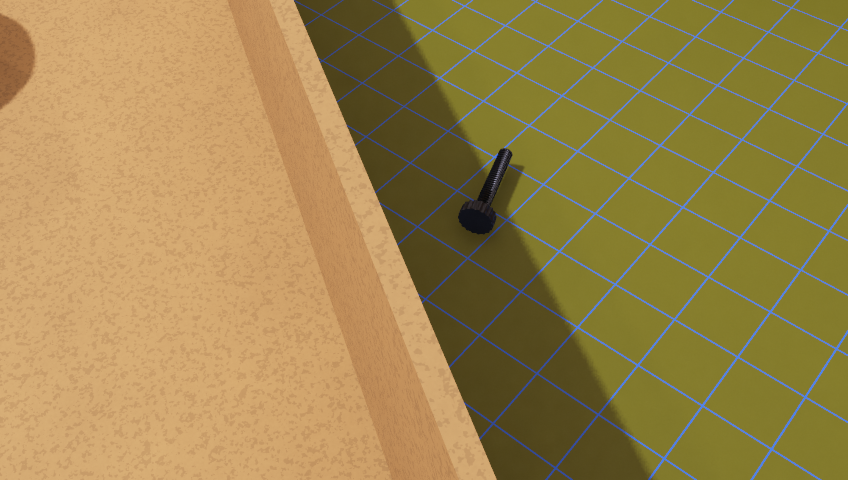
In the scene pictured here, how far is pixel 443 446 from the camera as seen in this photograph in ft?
0.396

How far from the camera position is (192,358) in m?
0.213

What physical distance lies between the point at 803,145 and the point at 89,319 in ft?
0.652

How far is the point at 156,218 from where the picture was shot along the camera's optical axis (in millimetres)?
241

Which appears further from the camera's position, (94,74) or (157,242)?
(94,74)

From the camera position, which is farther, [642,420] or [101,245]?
[101,245]

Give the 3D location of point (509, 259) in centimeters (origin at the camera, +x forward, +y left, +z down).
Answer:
(23.5, -2.2, 0.5)

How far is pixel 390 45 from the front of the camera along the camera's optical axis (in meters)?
0.292

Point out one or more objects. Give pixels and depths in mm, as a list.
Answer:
- bolt [480,209]: 234 mm

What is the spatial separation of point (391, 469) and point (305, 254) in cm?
6.6

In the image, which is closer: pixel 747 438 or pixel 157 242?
pixel 747 438

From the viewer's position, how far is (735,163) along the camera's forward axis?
10.10 inches

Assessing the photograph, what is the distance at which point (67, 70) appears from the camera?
281 mm

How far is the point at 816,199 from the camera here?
0.247 meters

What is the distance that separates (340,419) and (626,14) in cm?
17.3

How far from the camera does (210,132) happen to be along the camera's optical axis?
0.861 feet

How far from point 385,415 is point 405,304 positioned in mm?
48

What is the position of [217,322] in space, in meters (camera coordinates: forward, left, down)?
(0.220, 0.050, 0.020)
